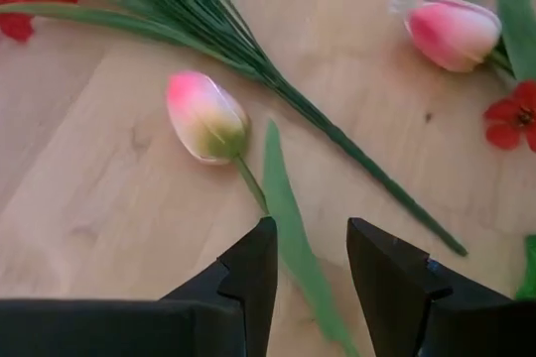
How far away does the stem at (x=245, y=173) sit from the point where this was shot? It's about 15.9 centimetres away.
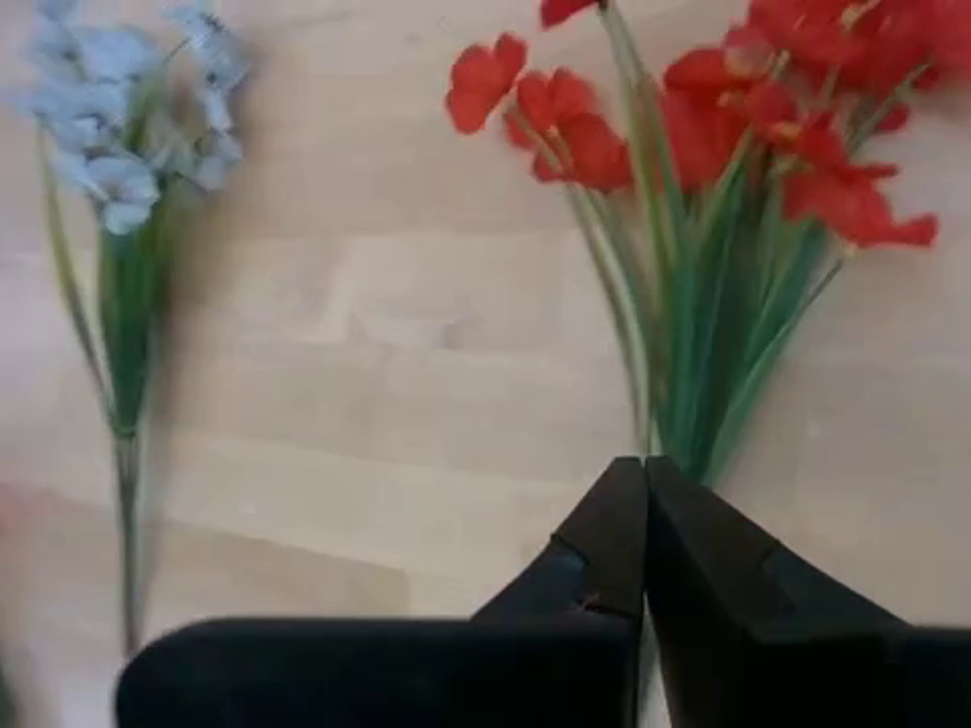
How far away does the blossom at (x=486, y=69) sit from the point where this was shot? It's about 25.8 centimetres away.
